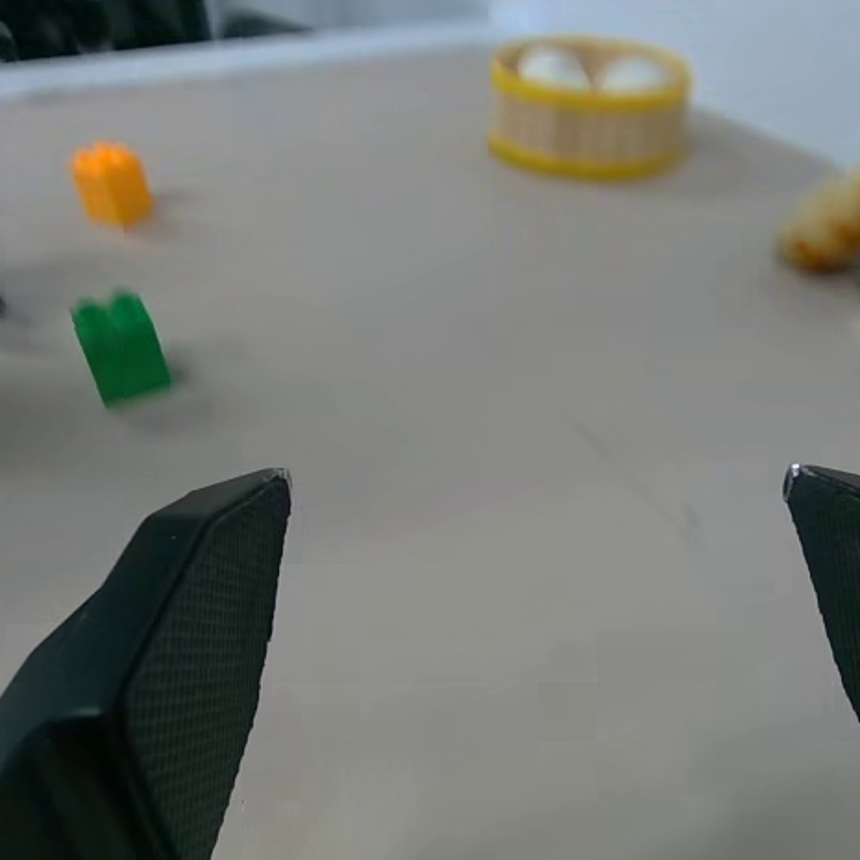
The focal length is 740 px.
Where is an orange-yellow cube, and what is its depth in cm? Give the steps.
Position in the image: (115, 184)
Opposite edges: (99, 143), (128, 231)
Size in the image = √((128 - 99)² + (231 - 143)²) = 93 px
Physical size ≈ 5.5 cm
Distance = focal length × physical size / size in the image = 740 × 5.5 / 93 = 43.8 cm
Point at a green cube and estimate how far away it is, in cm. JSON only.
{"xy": [122, 348], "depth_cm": 31.5}
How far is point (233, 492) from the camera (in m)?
0.084
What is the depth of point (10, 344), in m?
0.362
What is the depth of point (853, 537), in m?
0.085
